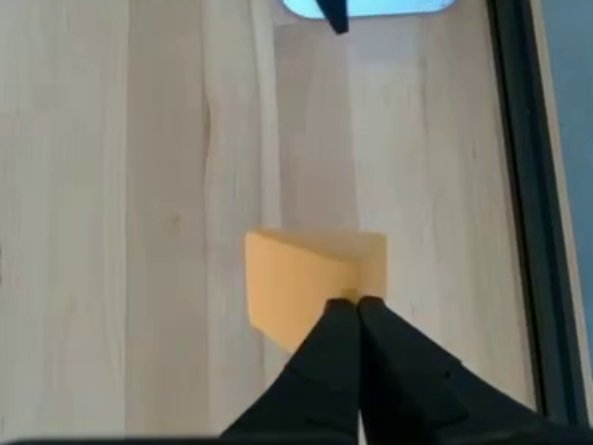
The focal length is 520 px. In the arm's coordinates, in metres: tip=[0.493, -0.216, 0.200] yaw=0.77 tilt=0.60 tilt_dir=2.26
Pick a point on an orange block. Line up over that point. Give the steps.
Orange block: at (309, 268)
Where the gripper would land: (302, 353)
Gap right in the picture ≈ -0.008 m
Gap up in the picture ≈ 0.018 m
Picture right, in the arm's axes = (cos(yaw), sin(yaw)) = (cos(0.77), sin(0.77)) = (0.718, 0.696)
Picture up, in the arm's axes = (-sin(yaw), cos(yaw)) = (-0.696, 0.718)
Move = gap right × picture right + gap up × picture up = -0.008 × (0.718, 0.696) + 0.018 × (-0.696, 0.718) = (-0.018, 0.007) m
New position = tip + move = (0.493, -0.216) + (-0.018, 0.007) = (0.475, -0.209) m
Length of the move = √((-0.018)² + 0.007²) = 0.019 m
Lined up before the move (within 0.02 m)? 0.019 < 0.02, so yes
